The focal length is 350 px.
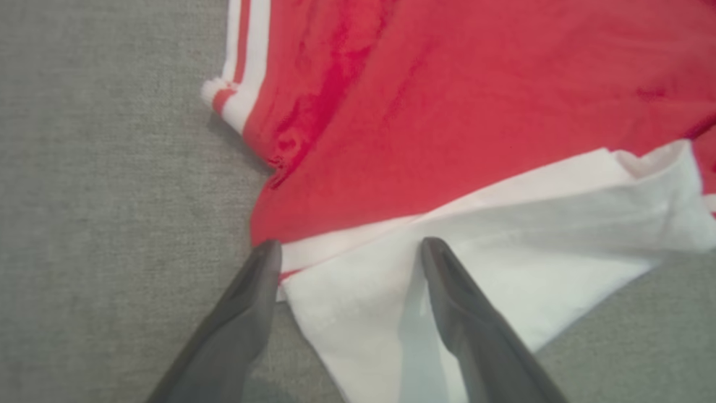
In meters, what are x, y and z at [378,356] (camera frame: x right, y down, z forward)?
(0.006, 0.048, 0.108)

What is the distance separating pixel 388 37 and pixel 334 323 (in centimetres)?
10.8

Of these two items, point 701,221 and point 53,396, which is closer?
point 53,396

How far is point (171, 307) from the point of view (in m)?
0.099

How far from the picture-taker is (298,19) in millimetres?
142

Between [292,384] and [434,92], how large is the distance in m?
0.116

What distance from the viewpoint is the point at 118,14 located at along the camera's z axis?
5.15 inches

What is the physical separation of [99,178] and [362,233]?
0.082 meters

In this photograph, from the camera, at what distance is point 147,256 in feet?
0.333

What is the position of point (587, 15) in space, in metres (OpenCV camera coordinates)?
(0.121, -0.098, 0.188)

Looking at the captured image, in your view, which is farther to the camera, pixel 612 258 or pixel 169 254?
pixel 612 258

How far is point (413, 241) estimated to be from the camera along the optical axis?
4.56 inches

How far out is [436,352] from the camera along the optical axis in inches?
4.36

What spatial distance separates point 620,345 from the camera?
13.4cm

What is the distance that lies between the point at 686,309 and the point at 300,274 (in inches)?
6.62

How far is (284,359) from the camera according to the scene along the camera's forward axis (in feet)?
0.335

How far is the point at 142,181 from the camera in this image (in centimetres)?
10.8

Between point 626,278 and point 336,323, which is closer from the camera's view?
point 336,323

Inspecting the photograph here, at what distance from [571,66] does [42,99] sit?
21.1 cm

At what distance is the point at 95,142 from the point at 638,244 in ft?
0.589

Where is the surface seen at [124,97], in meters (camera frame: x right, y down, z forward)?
(-0.077, -0.034, 0.117)
